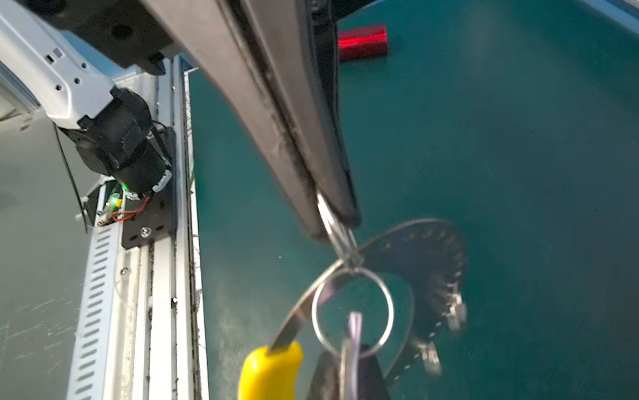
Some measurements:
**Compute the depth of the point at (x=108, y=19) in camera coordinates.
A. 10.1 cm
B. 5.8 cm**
A

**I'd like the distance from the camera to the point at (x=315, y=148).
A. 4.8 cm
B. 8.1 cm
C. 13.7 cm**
B

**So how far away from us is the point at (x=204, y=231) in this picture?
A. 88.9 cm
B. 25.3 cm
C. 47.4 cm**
C

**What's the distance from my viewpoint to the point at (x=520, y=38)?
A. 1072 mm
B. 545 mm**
B

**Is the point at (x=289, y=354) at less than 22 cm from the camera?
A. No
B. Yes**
B

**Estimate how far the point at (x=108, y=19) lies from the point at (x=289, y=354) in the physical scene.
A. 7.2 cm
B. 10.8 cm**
B

